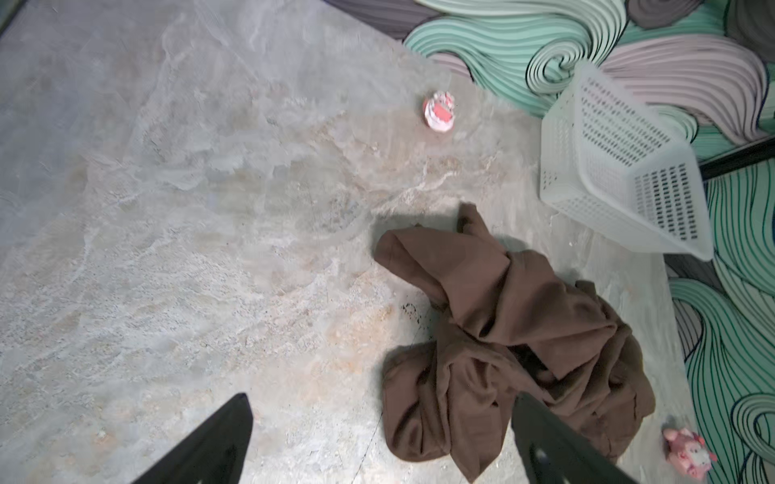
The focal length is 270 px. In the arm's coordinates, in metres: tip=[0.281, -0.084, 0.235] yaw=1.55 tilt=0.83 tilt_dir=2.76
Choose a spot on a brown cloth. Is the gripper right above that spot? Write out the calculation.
Brown cloth: at (528, 333)
Going straight down, the gripper lands at: (302, 360)
Offset right in the picture ≈ 0.262 m
Offset up in the picture ≈ 0.025 m
Picture right, in the arm's axes = (cos(yaw), sin(yaw)) = (cos(1.55), sin(1.55)) = (0.021, 1.000)
Picture up, in the arm's axes = (-sin(yaw), cos(yaw)) = (-1.000, 0.021)
Move = offset right * picture right + offset up * picture up = 0.262 * (0.021, 1.000) + 0.025 * (-1.000, 0.021) = (-0.019, 0.263) m
Target = tip + move = (0.281, -0.084) + (-0.019, 0.263) = (0.262, 0.179) m
Distance to move = sqrt((-0.019)^2 + 0.263^2) = 0.264 m
Lined up (within 0.02 m)? 0.264 >= 0.02, so no
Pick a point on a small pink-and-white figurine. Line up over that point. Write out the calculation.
Small pink-and-white figurine: at (440, 106)
Going straight down, the gripper lands at: (302, 360)
Offset right in the picture ≈ 0.171 m
Offset up in the picture ≈ 0.338 m
Picture right, in the arm's axes = (cos(yaw), sin(yaw)) = (cos(1.55), sin(1.55)) = (0.021, 1.000)
Picture up, in the arm's axes = (-sin(yaw), cos(yaw)) = (-1.000, 0.021)
Move = offset right * picture right + offset up * picture up = 0.171 * (0.021, 1.000) + 0.338 * (-1.000, 0.021) = (-0.334, 0.178) m
Target = tip + move = (0.281, -0.084) + (-0.334, 0.178) = (-0.053, 0.094) m
Distance to move = sqrt((-0.334)^2 + 0.178^2) = 0.378 m
Lined up before moving (within 0.02 m)? 0.378 >= 0.02, so no
